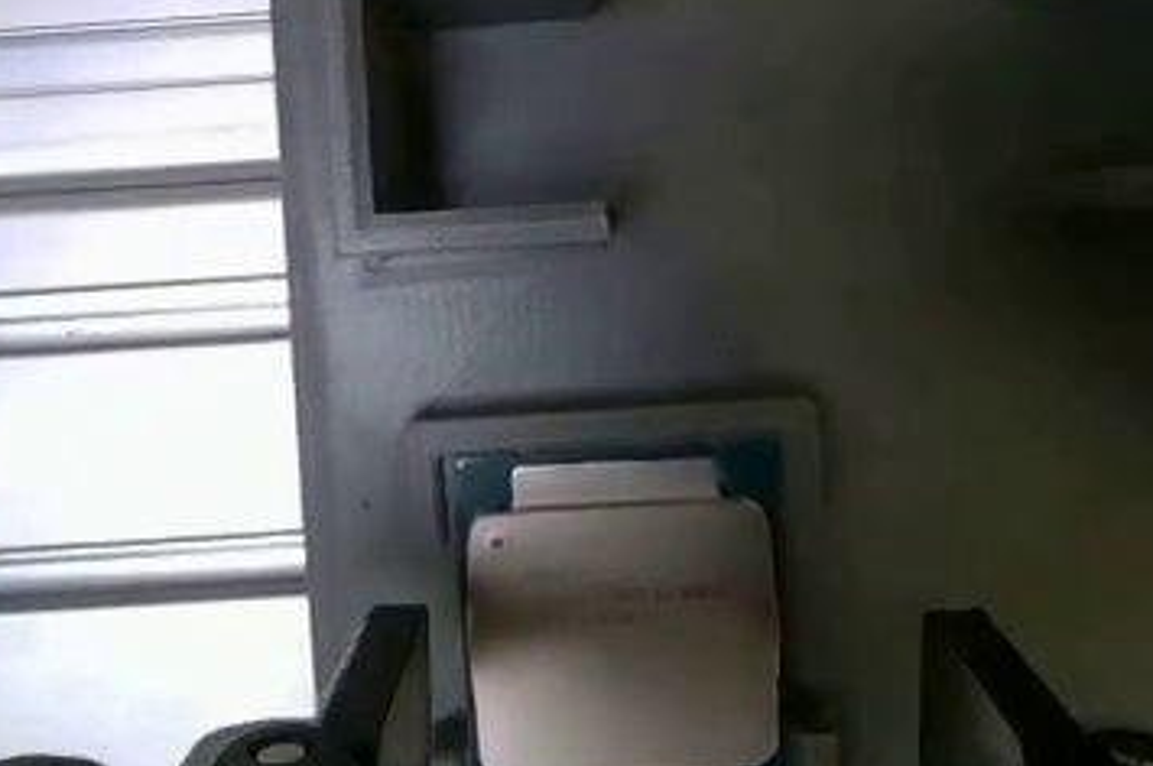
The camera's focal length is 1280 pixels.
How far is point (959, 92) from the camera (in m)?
0.189
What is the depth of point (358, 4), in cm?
15.3
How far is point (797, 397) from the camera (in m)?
0.180
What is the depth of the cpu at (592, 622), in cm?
17.5
